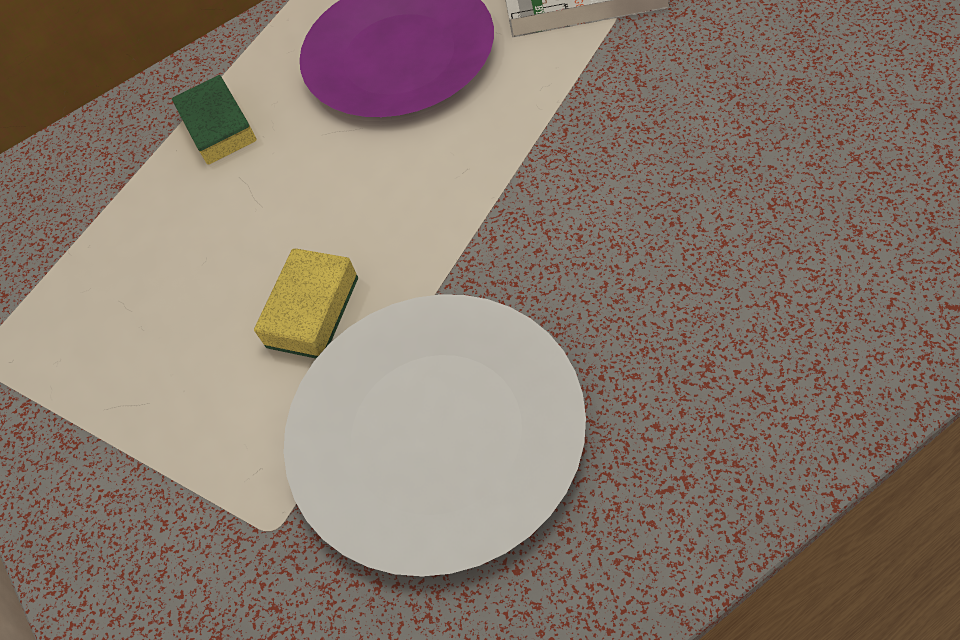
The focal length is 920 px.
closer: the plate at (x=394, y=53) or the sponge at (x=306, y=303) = The sponge.
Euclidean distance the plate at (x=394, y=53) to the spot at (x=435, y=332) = 39.5 cm.
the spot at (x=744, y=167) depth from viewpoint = 92.8 cm.
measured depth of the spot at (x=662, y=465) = 77.8 cm.
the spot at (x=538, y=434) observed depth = 79.8 cm.
